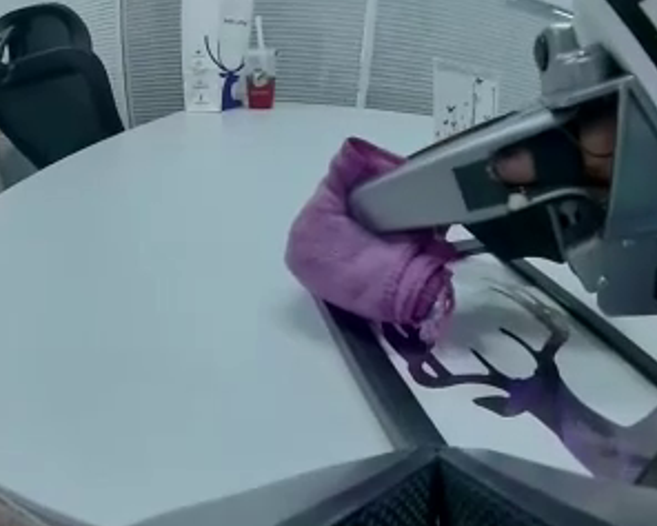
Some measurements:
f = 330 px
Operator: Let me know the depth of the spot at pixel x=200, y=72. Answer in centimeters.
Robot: 75.4
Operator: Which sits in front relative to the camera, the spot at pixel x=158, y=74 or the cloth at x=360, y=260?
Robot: cloth at x=360, y=260
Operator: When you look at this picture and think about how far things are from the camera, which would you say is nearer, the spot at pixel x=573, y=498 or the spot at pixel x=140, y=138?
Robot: spot at pixel x=573, y=498
